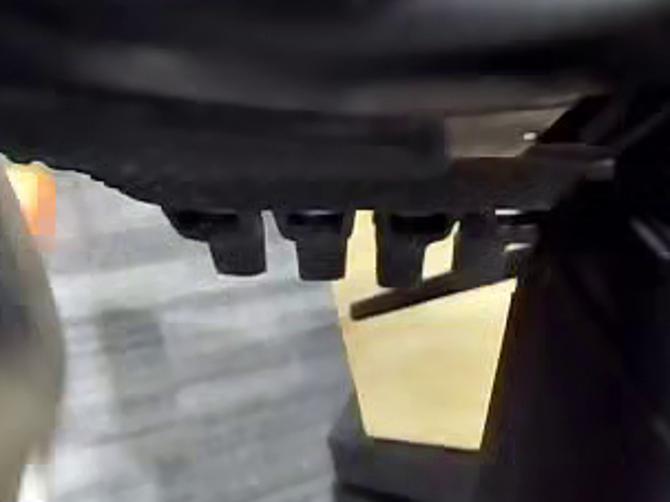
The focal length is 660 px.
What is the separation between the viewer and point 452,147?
0.07 meters

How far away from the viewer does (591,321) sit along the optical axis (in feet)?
0.18

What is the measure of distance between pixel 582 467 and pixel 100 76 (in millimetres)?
48

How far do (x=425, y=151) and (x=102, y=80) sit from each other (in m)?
0.03

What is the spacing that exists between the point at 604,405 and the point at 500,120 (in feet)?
0.08

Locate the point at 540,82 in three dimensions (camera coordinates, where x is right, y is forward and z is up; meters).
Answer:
(0.015, 0.049, 0.012)

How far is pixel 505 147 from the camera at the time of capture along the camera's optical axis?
66 mm

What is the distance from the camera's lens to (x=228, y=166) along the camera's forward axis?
2.77 inches

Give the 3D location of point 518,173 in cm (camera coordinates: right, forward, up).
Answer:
(2.0, 7.3, 0.8)

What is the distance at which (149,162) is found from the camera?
0.07 metres

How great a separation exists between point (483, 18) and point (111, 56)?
2.6 centimetres

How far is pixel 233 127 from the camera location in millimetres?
59

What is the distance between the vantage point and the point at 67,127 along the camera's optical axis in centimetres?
6.1

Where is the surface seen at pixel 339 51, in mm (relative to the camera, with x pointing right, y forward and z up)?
(0, 47, 13)

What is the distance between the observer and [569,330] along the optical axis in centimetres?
5.6

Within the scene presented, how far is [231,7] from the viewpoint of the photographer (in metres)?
0.05
